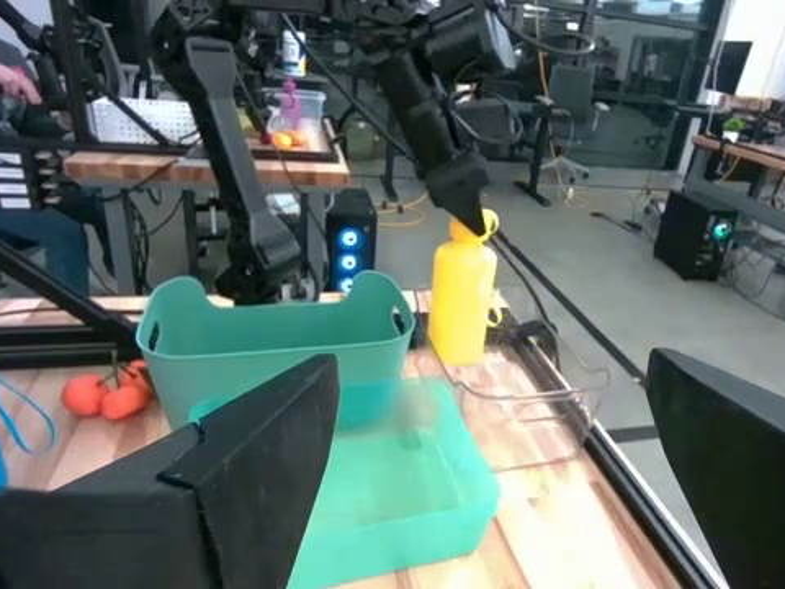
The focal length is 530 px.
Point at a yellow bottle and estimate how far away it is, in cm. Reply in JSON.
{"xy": [466, 260], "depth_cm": 58.6}
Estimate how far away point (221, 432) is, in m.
0.07
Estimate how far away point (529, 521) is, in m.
0.51
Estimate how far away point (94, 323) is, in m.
0.62
